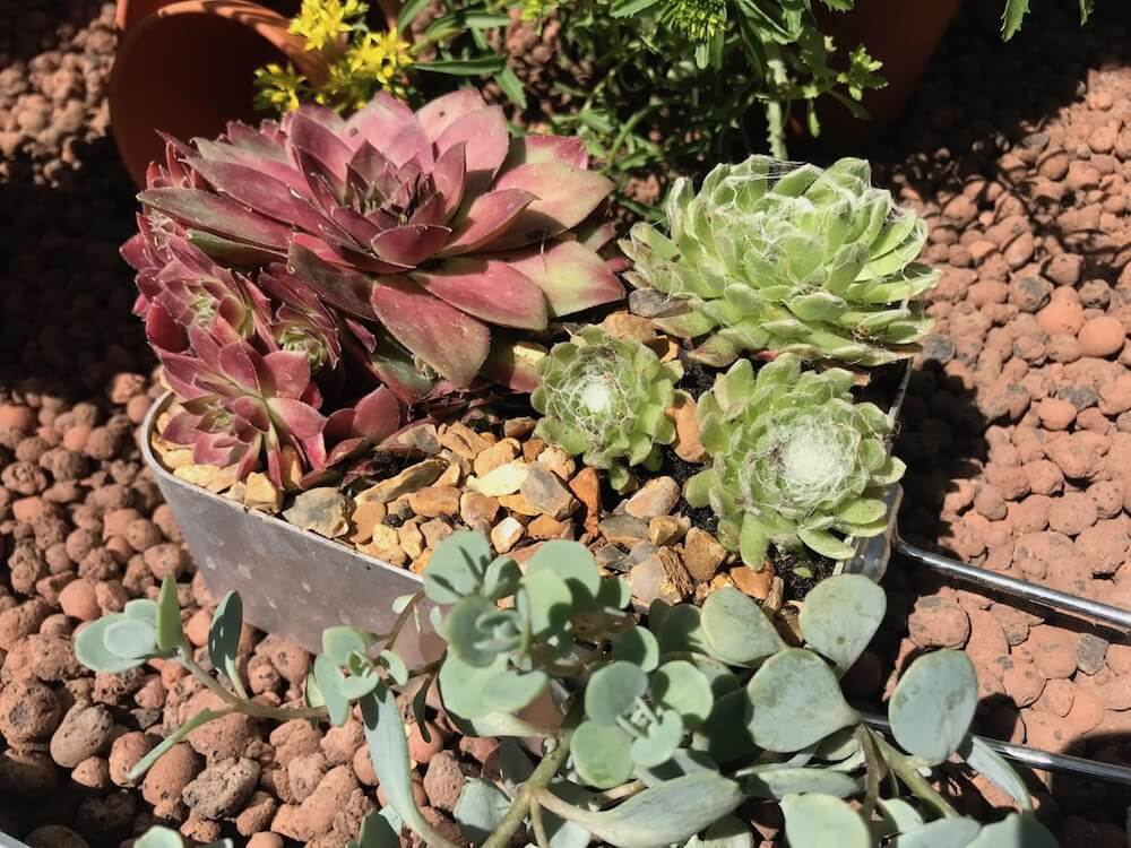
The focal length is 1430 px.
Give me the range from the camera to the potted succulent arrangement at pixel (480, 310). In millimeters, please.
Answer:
roughly 340 millimeters
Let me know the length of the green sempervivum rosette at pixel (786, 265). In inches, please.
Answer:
roughly 2.9 inches
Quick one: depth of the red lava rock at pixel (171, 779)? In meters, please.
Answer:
roughly 0.368 meters
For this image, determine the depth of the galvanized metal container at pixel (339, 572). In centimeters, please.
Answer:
roughly 34.6 centimeters
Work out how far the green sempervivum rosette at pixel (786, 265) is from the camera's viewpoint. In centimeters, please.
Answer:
roughly 32.8 centimeters
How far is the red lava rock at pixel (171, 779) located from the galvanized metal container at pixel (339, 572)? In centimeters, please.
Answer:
roughly 7.6 centimeters
